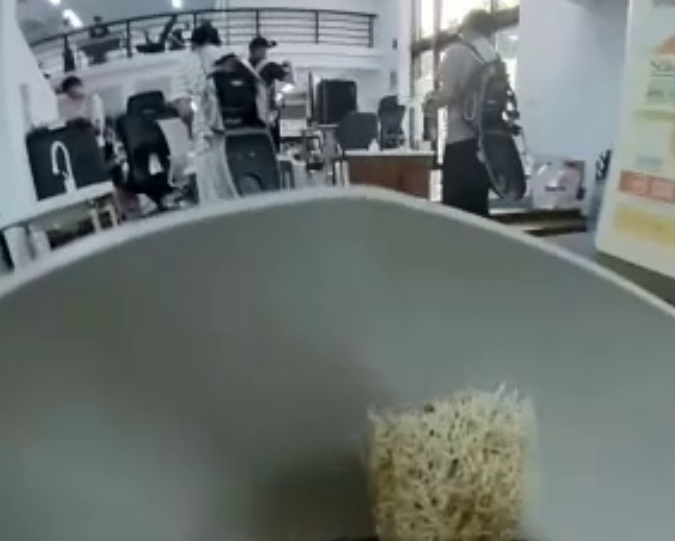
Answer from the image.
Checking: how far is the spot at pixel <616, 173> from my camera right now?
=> 19.1 centimetres, roughly.
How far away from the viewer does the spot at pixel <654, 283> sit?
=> Its depth is about 16.3 centimetres.
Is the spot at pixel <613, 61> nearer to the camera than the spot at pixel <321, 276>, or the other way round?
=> It looks like the spot at pixel <321, 276> is nearer.
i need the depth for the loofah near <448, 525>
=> About 6.9 centimetres from the camera.
